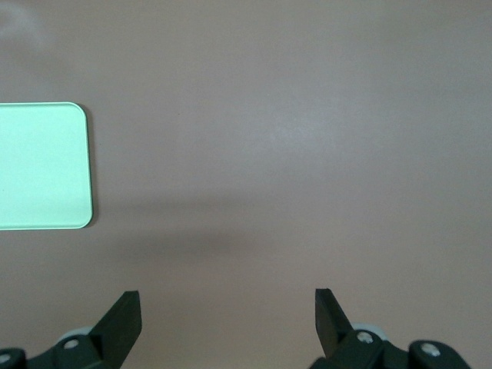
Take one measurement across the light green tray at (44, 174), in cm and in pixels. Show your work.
True span: about 26.6 cm
Edges: (43, 103), (46, 228)
Span in the image = sqrt((46 - 43)^2 + (228 - 103)^2) = 125 px
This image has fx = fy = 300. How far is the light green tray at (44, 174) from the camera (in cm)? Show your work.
Distance from the camera = focal length * true span / span in the image = 300 * 26.6 / 125 = 63.8 cm
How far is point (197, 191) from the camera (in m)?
0.634
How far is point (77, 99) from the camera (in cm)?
61.6
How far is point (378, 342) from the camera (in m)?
0.101
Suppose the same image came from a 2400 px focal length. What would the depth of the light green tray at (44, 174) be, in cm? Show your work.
Distance from the camera = focal length * true span / span in the image = 2400 * 26.6 / 125 = 510.7 cm
